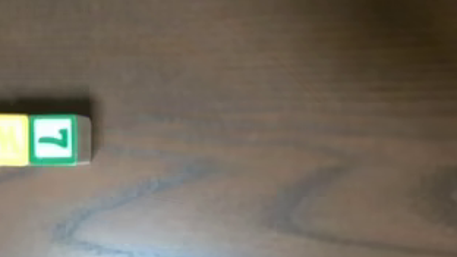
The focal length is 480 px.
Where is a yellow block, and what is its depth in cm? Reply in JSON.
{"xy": [5, 141], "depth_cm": 28.6}
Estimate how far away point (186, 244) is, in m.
0.31
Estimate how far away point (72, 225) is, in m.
0.32
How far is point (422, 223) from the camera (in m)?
0.29
